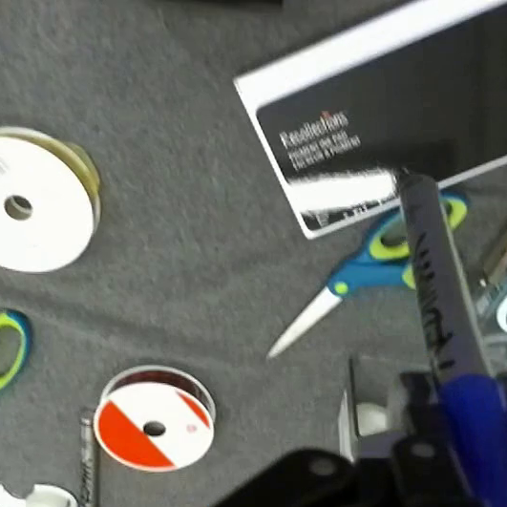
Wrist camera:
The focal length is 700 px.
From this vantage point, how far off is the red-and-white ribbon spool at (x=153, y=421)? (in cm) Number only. 61.4
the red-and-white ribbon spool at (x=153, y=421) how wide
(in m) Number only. 0.103
